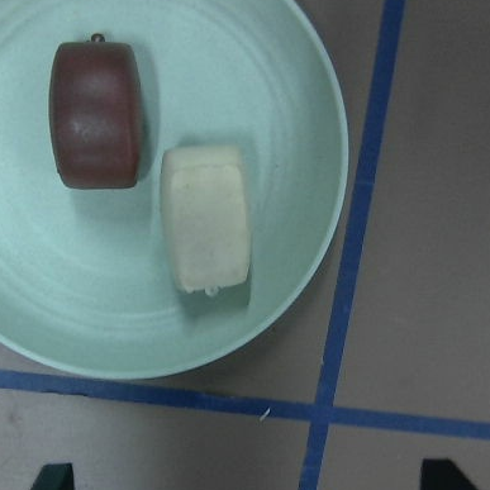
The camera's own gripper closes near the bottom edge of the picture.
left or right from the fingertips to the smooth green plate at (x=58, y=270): left
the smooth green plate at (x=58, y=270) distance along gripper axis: 5 in
